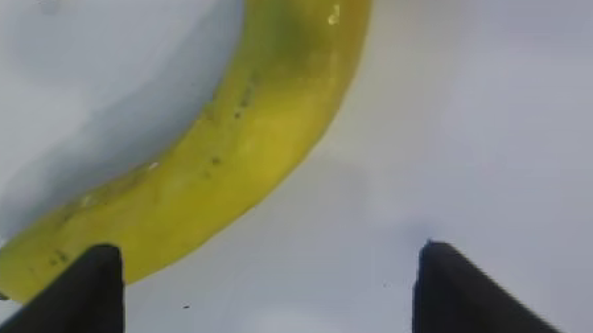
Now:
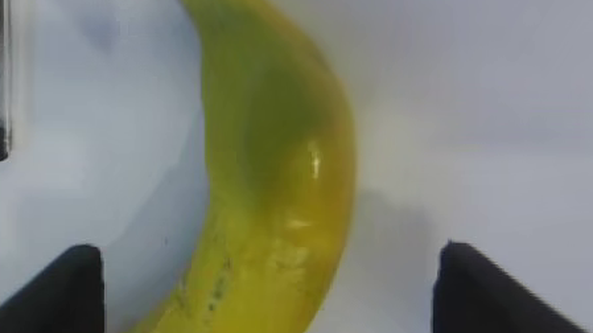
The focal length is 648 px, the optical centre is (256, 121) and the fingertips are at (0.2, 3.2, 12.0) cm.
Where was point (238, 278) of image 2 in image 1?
[263, 89]
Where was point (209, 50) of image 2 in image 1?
out of view
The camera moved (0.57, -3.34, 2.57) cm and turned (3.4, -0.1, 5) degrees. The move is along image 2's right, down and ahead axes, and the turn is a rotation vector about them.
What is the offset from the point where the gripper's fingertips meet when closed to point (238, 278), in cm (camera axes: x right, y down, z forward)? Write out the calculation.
Same point in image 1: (263, 89)
Lens distortion: small
With the camera's turn undone = (263, 89) rotated by (-3.4, 0.1, -5) degrees = (263, 127)
Parallax in y = 127 - 278 = -151 px
Pixels from centre = 127 - 121 = 6 px
Depth = (focal length * move down - pixels from centre * move ahead) / parallax = (648 * (-3.34) - 6 * 2.57) / (-151) = (-2164.32 - 15.42) / (-151) = -2179.74 / (-151) = 14.4 cm
Right of the camera = (x - centre x) * depth / focal length = (238 - 256) * 14.4 / 648 = -0.4 cm
Down from the camera = (y - centre y) * depth / focal length = (278 - 121) * 14.4 / 648 = 3.5 cm
Offset = (right, down, depth) - fingertips = (-0.4, 3.5, 14.4) - (0.2, 3.2, 12.0) = (-0.6, 0.3, 2.4) cm
Between the fingers? no
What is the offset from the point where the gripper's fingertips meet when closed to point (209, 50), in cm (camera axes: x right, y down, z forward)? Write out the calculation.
Same point in image 1: out of view, so can't triangulate
Estimated depth ≈ 14.6 cm
Right of the camera = (x - centre x) * depth / focal length = (209 - 256) * 14.6 / 648 = -1.1 cm
Down from the camera = (y - centre y) * depth / focal length = (50 - 121) * 14.6 / 648 = -1.6 cm
Offset = (right, down, depth) - fingertips = (-1.1, -1.6, 14.6) - (0.2, 3.2, 12.0) = (-1.3, -4.8, 2.6) cm
Between the fingers? no
